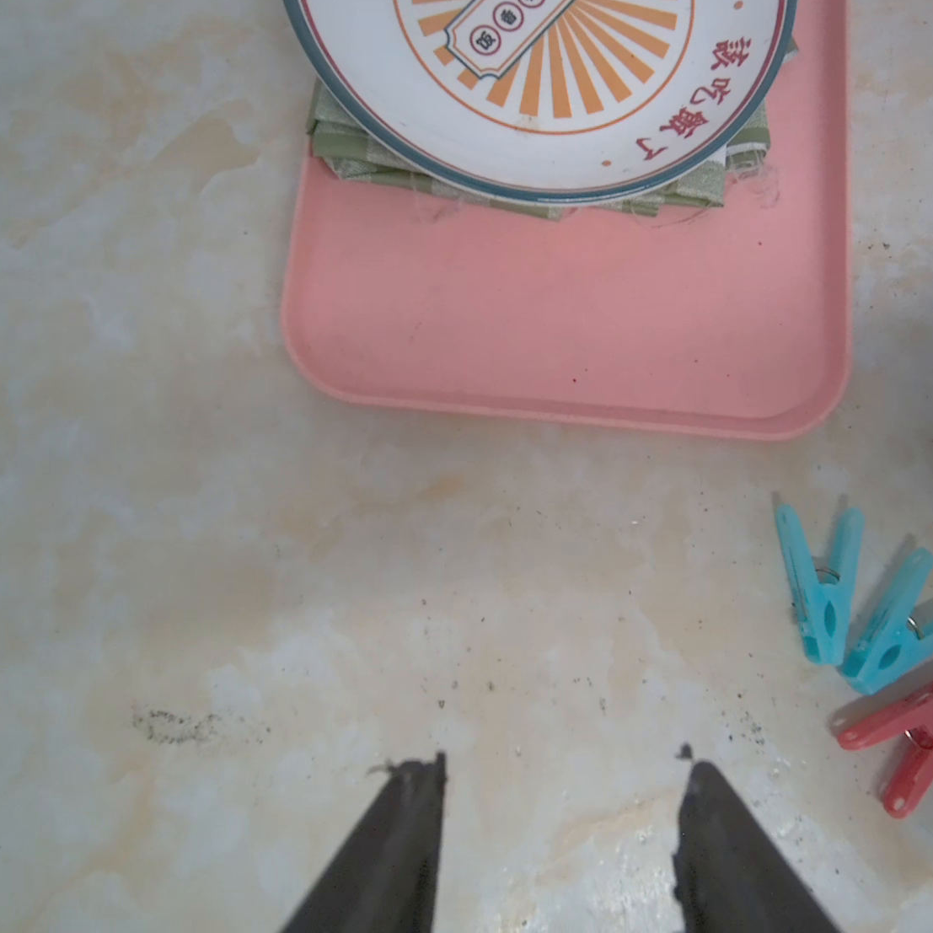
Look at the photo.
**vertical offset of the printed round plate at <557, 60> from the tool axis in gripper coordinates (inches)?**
Up by 4.6 in

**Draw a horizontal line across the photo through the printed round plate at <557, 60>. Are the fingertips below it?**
Yes

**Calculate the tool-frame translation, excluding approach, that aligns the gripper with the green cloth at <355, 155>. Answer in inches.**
Left by 2.8 in / up by 3.4 in

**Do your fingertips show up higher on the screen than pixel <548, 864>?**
Yes

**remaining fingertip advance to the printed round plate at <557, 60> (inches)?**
8.1 in

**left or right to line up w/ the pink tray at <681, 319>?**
Right

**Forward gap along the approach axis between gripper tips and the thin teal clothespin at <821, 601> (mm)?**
98 mm

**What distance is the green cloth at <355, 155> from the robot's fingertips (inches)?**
8.3 in

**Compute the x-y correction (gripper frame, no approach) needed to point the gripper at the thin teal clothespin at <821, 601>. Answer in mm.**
Right by 102 mm / down by 49 mm

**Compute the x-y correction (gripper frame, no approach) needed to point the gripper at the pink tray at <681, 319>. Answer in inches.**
Right by 2.3 in / up by 1.2 in

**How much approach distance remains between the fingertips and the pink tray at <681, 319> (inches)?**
6.5 in

